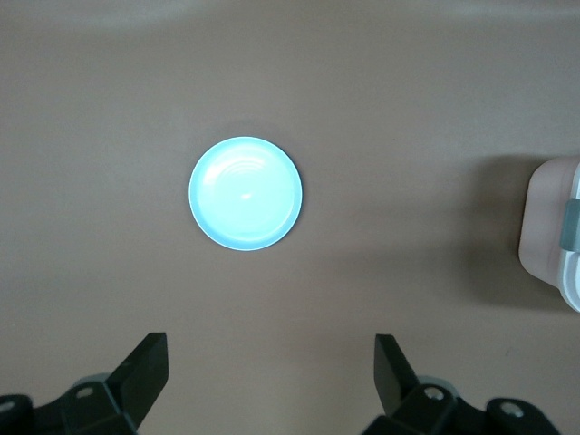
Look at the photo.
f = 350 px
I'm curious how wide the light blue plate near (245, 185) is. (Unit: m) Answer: 0.185 metres
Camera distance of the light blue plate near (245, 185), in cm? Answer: 58.3 centimetres
